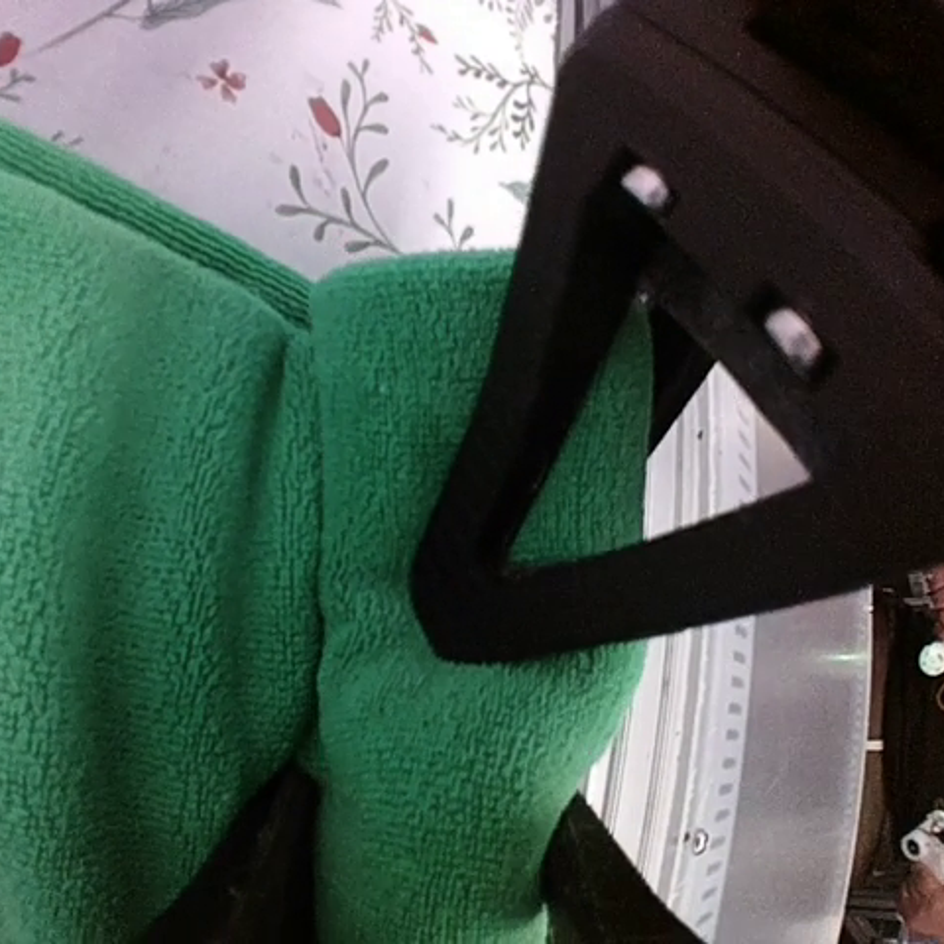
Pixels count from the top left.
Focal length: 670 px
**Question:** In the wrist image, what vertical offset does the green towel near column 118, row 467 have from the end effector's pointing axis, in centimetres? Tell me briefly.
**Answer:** About 5.0 centimetres up.

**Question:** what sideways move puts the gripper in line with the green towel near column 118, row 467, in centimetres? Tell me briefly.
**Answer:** 4.0 centimetres left or so.

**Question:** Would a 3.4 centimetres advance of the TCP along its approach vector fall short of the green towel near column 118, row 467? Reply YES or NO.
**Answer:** NO

